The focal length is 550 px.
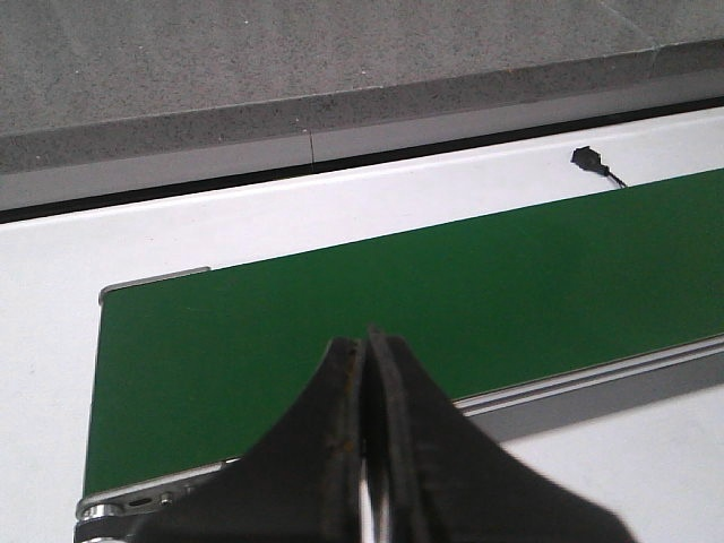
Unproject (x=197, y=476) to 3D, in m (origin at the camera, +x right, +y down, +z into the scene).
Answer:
(-0.091, 0.126, 0.306)

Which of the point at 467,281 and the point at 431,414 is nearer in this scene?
the point at 431,414

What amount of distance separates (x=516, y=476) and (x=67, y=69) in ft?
2.123

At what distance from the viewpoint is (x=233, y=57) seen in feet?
1.947

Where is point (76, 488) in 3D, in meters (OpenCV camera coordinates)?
(-0.191, 0.161, 0.373)

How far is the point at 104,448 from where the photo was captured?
0.318 meters

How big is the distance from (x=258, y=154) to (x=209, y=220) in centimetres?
8.6

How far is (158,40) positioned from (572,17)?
46.9 centimetres

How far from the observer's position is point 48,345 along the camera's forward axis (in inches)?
17.90

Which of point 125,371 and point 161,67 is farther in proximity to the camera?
point 161,67

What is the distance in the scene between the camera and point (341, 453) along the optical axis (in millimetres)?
71

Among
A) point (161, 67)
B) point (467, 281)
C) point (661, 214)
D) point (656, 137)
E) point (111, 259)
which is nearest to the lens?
point (467, 281)

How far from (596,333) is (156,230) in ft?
1.333

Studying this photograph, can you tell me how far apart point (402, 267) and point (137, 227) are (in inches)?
11.43

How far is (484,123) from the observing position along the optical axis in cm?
61.6

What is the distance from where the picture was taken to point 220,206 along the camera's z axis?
57.1 centimetres

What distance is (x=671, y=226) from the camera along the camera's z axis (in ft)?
1.412

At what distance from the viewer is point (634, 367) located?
1.153 feet

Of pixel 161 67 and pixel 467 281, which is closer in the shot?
pixel 467 281

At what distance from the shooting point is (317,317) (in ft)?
1.248

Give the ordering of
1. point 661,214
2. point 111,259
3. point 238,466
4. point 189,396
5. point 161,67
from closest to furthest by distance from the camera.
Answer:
point 238,466, point 189,396, point 661,214, point 111,259, point 161,67

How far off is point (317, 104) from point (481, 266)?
0.799 feet

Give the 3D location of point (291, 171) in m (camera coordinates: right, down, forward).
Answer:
(-0.078, -0.082, 0.604)
